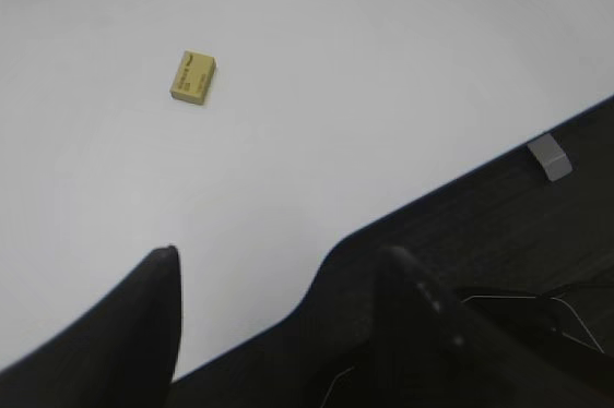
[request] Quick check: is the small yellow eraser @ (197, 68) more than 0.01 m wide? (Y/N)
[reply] Y
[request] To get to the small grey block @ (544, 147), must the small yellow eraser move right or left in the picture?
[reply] right
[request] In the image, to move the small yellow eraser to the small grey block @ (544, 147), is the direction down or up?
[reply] down
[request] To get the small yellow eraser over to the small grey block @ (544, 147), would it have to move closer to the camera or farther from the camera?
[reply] farther
